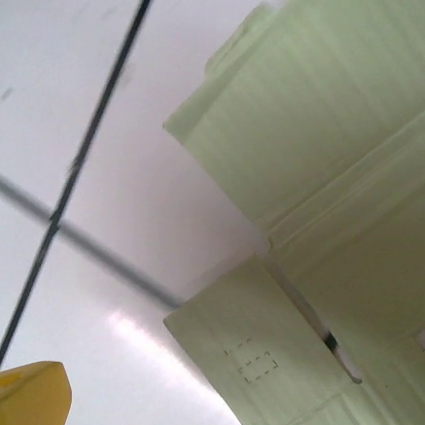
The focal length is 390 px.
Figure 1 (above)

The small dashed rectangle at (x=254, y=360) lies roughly 1.9 cm from the fingertips.
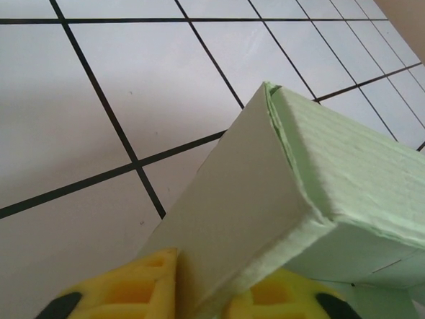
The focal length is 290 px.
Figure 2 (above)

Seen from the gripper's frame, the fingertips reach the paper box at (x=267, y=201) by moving 1.6 cm right, 3.5 cm up and 1.5 cm back.
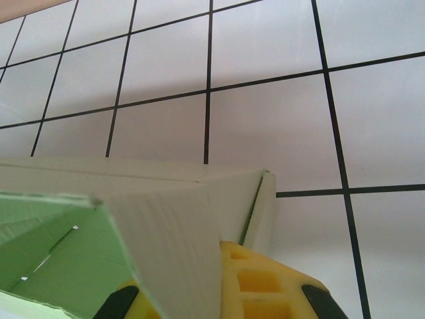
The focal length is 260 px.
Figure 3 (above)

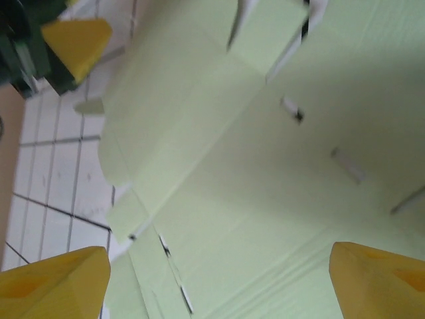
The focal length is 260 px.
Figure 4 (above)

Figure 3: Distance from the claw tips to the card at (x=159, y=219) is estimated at 4.4 cm.
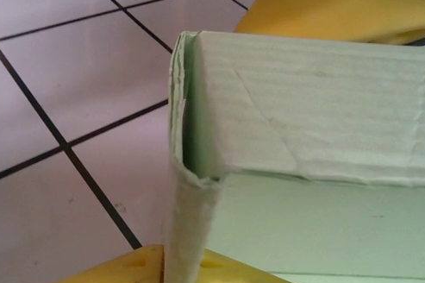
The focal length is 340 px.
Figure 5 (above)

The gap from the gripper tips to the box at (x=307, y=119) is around 5.7 cm.
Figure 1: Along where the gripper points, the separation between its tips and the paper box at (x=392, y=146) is 3.1 cm.
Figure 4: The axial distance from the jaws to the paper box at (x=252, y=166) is 8.2 cm.
